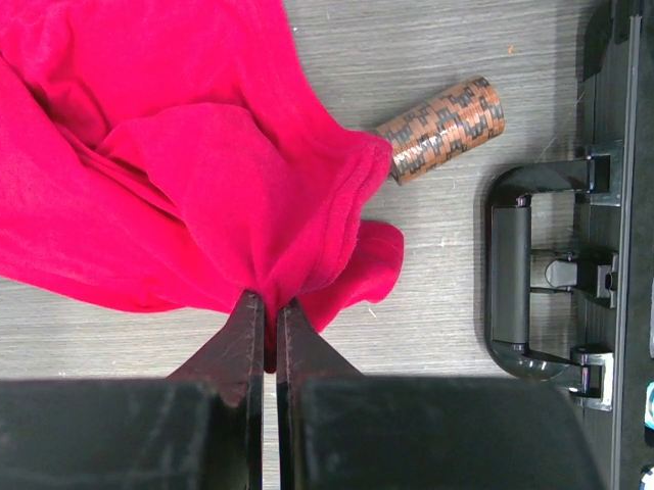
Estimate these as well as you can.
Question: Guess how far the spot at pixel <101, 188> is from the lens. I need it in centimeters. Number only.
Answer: 28.0

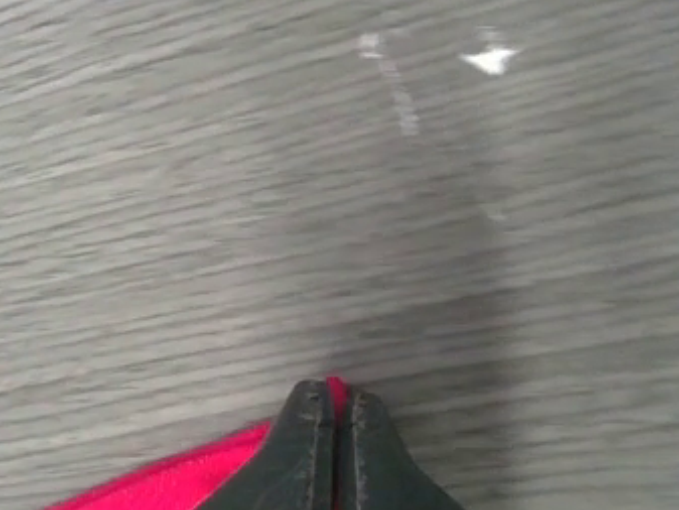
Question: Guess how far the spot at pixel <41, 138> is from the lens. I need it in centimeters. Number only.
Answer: 16.5

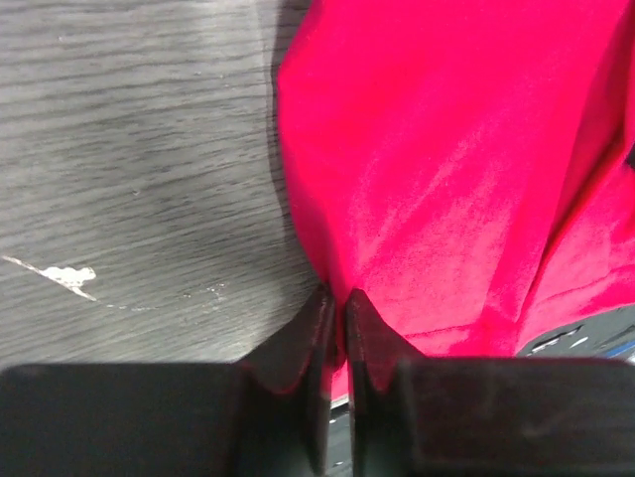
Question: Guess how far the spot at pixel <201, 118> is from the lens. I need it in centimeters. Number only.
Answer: 10.5

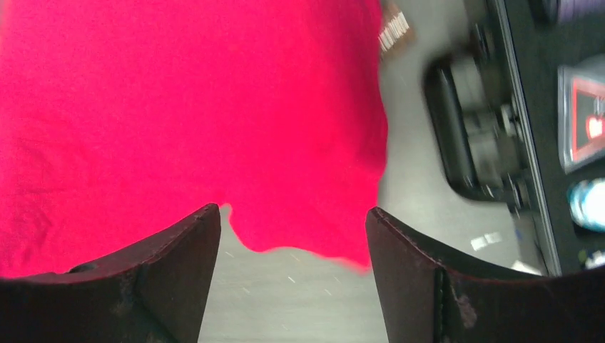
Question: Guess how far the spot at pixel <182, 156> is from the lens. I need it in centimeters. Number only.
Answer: 38.0

